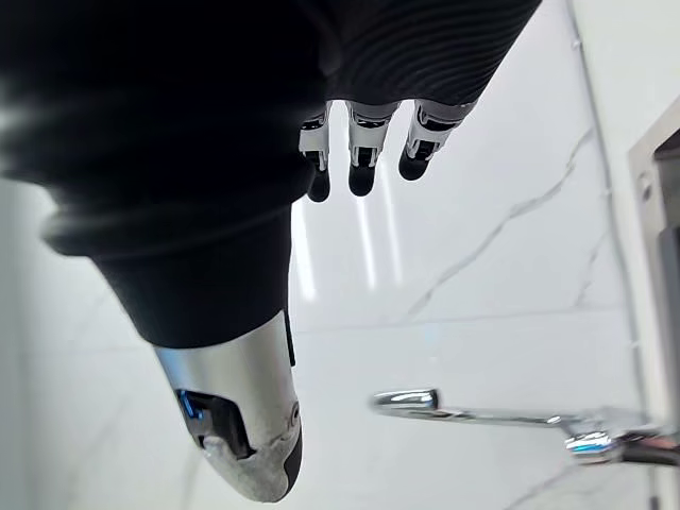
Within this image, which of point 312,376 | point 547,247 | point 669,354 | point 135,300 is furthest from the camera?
point 312,376

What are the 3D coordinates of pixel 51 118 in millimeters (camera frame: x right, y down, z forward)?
(-40, -21, 46)

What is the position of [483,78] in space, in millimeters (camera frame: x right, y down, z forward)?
(44, -54, 92)

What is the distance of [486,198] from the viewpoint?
53.4 cm

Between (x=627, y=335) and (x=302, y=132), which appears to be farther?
(x=627, y=335)

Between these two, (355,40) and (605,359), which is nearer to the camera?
(355,40)

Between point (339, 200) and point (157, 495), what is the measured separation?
897mm

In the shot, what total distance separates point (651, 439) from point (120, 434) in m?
1.159

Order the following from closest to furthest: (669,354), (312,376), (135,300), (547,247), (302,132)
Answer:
(135,300)
(302,132)
(669,354)
(547,247)
(312,376)

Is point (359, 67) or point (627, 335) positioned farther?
point (627, 335)

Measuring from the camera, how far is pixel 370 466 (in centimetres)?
64.1

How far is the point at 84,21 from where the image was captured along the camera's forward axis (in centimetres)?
4.1

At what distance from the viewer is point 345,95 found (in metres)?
0.093

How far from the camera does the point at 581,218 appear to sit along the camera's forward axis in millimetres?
468

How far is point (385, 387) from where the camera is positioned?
0.624 metres

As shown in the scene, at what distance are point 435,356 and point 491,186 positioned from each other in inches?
12.10

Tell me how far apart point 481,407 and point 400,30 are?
1.969 ft

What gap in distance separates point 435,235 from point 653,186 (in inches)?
11.38

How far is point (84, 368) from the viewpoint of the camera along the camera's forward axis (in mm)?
979

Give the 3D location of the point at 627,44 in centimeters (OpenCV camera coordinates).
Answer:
(30.7, -22.9, 32.3)

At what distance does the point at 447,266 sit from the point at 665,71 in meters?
0.352

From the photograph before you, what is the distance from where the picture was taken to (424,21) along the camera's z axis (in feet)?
0.220

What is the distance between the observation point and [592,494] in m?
0.460
